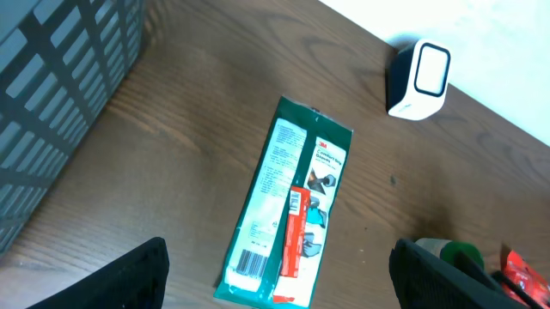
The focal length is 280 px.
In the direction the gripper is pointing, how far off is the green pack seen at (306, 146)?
12.7 inches from the fingertips.
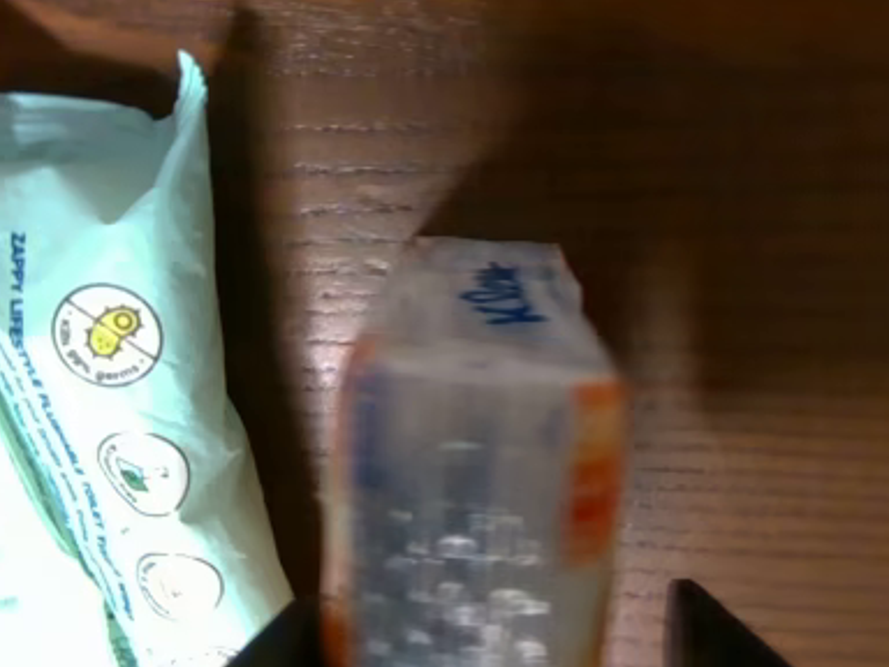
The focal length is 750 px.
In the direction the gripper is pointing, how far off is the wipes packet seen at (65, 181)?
0.9 inches from the fingertips.
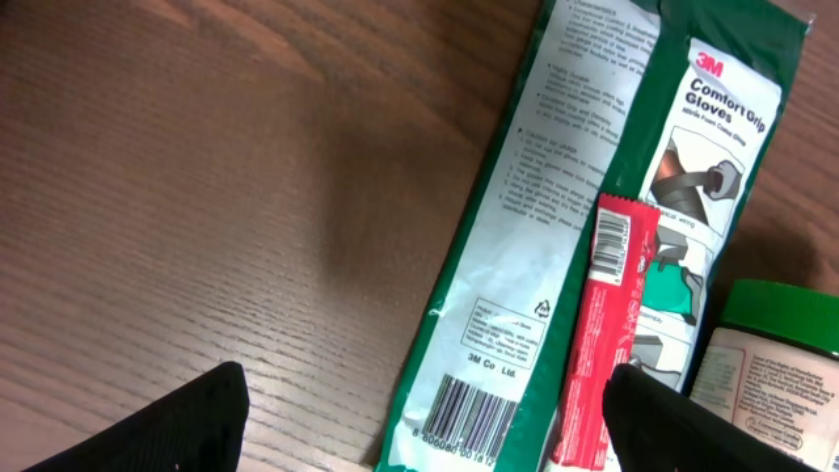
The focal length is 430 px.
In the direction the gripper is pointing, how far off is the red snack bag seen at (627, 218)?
4.3 inches from the fingertips.
